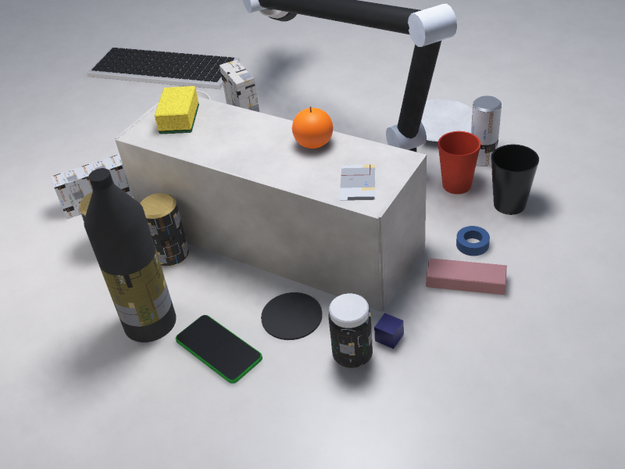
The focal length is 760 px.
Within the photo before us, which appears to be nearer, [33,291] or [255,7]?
[33,291]

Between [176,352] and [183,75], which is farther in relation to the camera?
[183,75]

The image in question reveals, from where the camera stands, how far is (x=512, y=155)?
138.3 cm

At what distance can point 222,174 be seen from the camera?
1.232 metres

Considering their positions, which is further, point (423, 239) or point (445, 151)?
point (445, 151)

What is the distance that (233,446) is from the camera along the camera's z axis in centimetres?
108.5

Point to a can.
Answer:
(166, 228)

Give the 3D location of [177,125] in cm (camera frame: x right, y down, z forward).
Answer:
(-23.0, -18.6, 130.7)

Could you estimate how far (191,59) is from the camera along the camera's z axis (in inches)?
74.41

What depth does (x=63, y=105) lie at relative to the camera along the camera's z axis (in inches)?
71.38

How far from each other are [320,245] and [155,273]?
0.860 ft

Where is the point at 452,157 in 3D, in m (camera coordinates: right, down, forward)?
(0.254, -0.139, 1.383)

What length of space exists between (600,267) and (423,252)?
29.5 centimetres

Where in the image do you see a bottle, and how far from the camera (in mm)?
(128,260), 1123 mm

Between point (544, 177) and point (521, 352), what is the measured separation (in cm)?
43.8

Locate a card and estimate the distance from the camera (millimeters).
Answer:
[358,182], 1176 millimeters

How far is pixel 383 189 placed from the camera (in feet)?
3.805

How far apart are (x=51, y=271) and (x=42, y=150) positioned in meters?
0.403

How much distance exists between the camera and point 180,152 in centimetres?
127.8

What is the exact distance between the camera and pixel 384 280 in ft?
3.961
